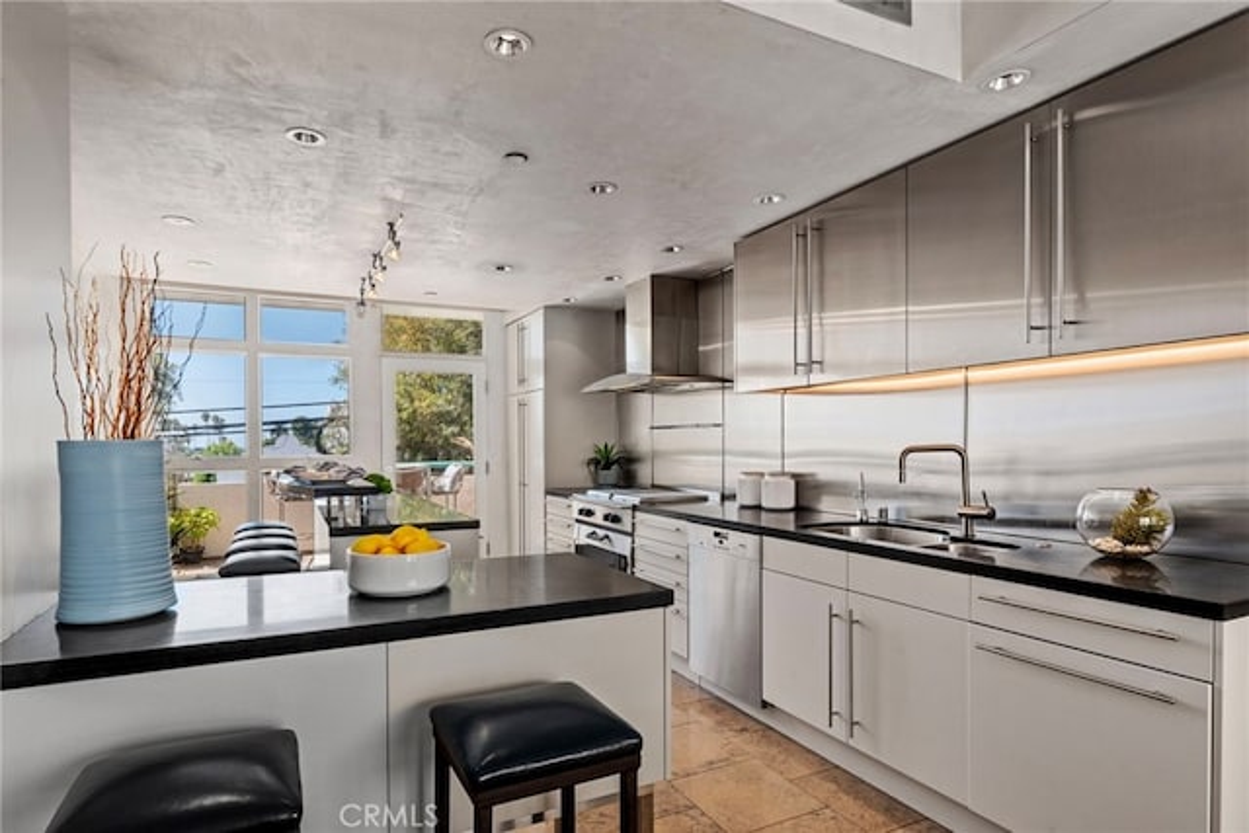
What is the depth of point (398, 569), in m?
1.658
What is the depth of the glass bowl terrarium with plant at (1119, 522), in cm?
200.8
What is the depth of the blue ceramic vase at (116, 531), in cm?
140.9
